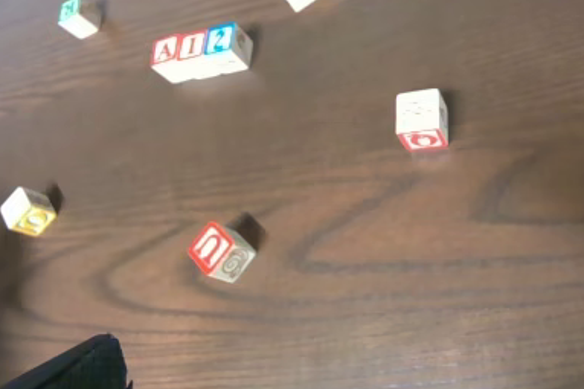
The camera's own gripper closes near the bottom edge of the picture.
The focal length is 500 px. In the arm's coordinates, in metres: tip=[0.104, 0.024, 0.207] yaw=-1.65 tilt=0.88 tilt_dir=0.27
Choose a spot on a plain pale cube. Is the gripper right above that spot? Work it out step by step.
Plain pale cube: at (421, 109)
Going straight down, the gripper lands at: (504, 386)
Offset right in the image ≈ -0.034 m
Offset up in the image ≈ 0.171 m
Image right, in the arm's axes = (cos(yaw), sin(yaw)) = (cos(-1.65), sin(-1.65)) = (-0.079, -0.997)
Image up, in the arm's axes = (-sin(yaw), cos(yaw)) = (0.997, -0.079)
Move = offset right × image right + offset up × image up = -0.034 × (-0.079, -0.997) + 0.171 × (0.997, -0.079) = (0.173, 0.020) m
Goal = tip + move = (0.104, 0.024) + (0.173, 0.020) = (0.277, 0.044) m
Distance to move = √(0.173² + 0.020²) = 0.174 m
Lined up (within 0.02 m)? 0.174 ≥ 0.02, so no
